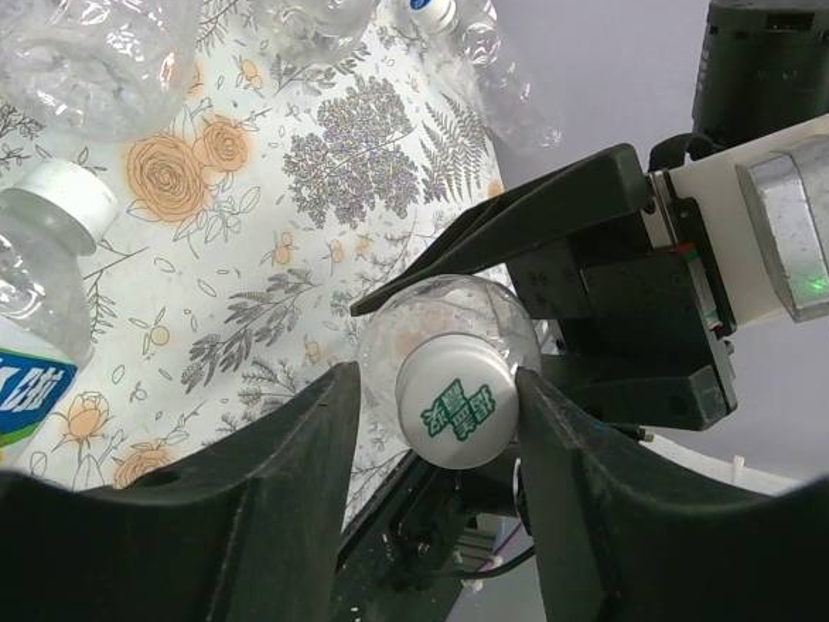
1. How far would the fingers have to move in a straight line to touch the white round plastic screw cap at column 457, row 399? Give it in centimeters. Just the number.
2
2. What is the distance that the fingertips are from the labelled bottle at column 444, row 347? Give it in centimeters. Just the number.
2
